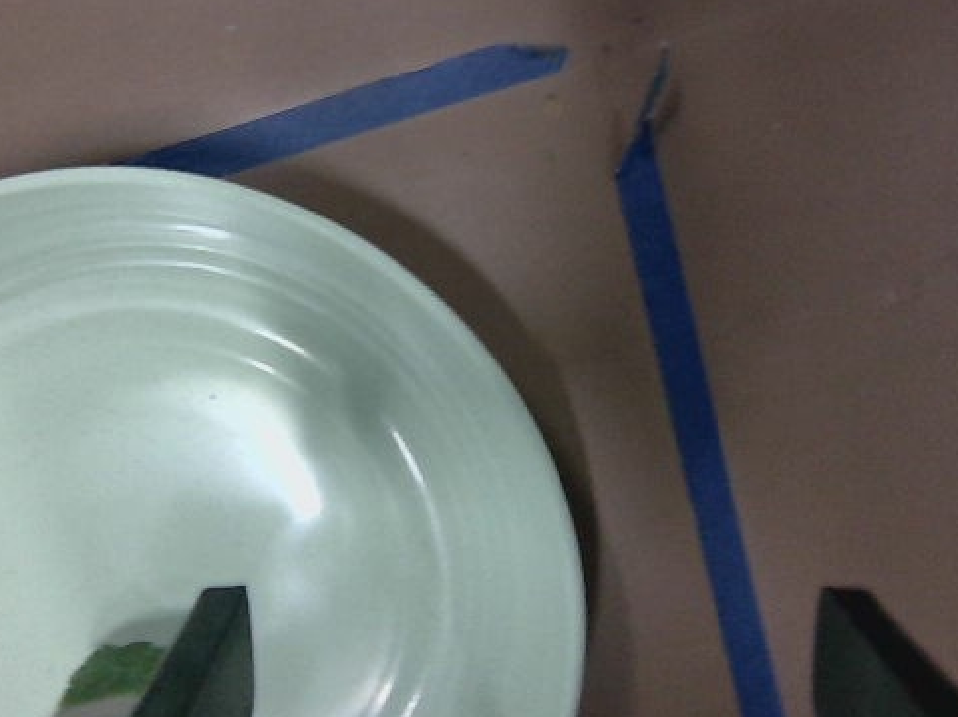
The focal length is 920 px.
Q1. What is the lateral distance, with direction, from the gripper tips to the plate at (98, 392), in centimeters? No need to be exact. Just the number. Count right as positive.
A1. -9

